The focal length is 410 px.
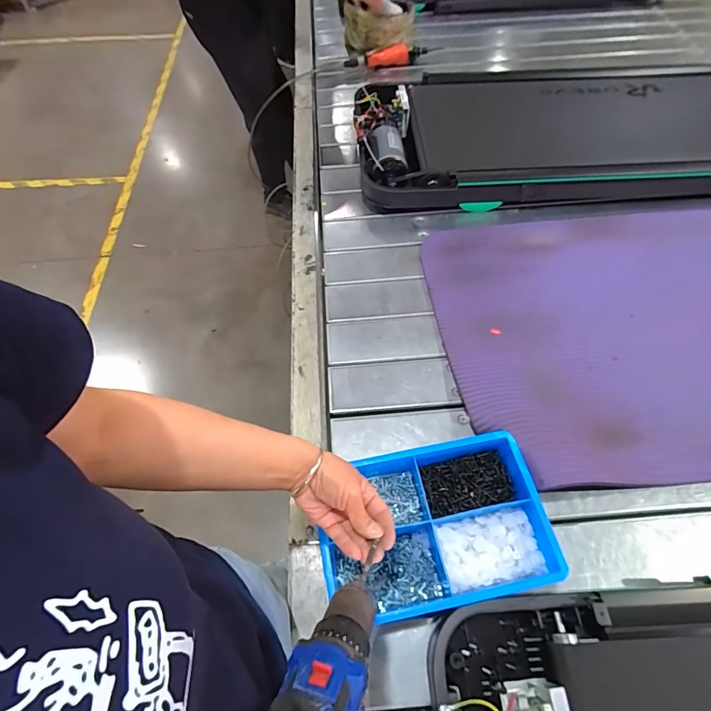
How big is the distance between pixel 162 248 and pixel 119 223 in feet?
0.74

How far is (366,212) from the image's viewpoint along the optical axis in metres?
0.98

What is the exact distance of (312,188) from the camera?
1022mm

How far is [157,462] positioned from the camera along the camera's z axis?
0.37 m

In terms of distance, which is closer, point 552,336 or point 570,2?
point 552,336

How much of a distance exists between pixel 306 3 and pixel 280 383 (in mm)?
1519

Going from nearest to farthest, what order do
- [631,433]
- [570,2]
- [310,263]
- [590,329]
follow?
[631,433]
[590,329]
[310,263]
[570,2]

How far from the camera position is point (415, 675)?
0.53 metres

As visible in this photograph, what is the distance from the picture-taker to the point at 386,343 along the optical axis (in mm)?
793

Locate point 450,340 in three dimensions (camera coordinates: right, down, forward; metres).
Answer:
(0.181, -0.028, 0.789)

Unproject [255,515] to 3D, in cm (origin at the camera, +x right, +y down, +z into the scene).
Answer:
(-32.5, 52.0, 134.6)

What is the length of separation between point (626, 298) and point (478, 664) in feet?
2.21

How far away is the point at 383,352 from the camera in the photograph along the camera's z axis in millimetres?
785

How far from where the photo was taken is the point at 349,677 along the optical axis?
283 mm

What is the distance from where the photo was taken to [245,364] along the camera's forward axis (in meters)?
1.53

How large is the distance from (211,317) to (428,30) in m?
1.28

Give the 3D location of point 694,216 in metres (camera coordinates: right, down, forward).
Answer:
(0.730, -0.299, 0.890)

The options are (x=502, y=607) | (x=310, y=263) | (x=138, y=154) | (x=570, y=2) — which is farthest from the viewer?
(x=138, y=154)

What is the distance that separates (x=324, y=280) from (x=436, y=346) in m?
0.28

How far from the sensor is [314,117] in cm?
122.0

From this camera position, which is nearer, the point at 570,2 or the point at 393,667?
the point at 393,667

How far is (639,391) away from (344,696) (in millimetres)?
663

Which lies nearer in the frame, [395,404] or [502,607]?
[502,607]
